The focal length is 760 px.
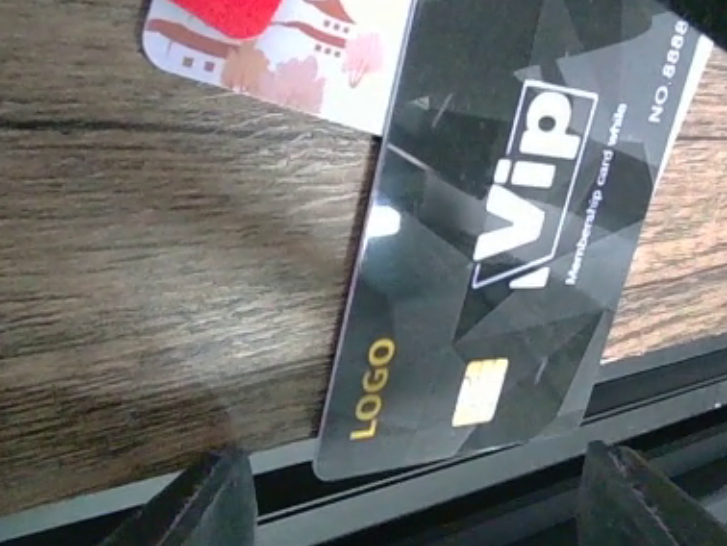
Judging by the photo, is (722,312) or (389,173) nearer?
(389,173)

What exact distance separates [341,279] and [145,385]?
0.03 meters

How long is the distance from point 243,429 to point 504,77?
0.184 feet

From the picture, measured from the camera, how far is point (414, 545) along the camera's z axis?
0.14 m

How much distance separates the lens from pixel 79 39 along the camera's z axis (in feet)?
0.23

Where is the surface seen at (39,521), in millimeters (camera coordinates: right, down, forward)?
(-38, 29, 94)

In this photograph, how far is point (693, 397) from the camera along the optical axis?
186mm

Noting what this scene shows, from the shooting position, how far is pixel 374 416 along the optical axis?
10.8cm

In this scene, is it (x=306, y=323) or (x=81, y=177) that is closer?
(x=81, y=177)

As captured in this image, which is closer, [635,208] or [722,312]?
[635,208]

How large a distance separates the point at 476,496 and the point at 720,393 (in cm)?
8.2

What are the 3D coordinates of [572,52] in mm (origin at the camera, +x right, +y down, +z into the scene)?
(29, -30, 100)

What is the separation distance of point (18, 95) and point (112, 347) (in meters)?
0.03

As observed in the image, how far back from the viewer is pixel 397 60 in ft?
0.29

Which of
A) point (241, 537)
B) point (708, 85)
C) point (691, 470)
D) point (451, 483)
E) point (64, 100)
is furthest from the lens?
point (691, 470)

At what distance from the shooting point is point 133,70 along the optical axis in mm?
74

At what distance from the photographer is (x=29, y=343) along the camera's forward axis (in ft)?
0.26

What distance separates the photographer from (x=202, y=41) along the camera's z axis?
0.07 meters

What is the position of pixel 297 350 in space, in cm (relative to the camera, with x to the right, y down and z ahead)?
(-0.8, 1.0, 9.7)

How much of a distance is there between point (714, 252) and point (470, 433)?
2.36 inches

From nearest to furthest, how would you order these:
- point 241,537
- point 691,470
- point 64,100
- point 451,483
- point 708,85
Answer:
point 64,100 → point 241,537 → point 708,85 → point 451,483 → point 691,470

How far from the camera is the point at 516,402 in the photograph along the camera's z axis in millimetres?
123

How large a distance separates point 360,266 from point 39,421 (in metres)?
0.04
